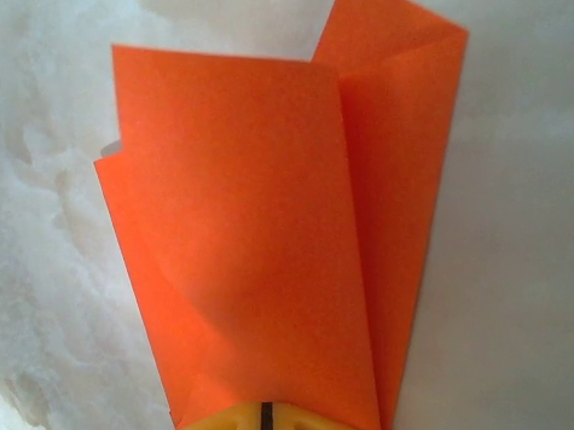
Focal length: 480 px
Q: Checking: how far is pixel (126, 315) from my camera right now? In mm, please. Return JSON.
A: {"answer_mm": 117}
Q: Pixel (132, 141) is how far from the camera? In mm, please. Return JSON.
A: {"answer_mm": 82}
Q: Quick one: depth of pixel (192, 155)? In mm, please. Return JSON.
A: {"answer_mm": 76}
Q: At what distance from the camera does pixel (65, 333) appear? In mm, please. Return JSON.
A: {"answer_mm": 141}
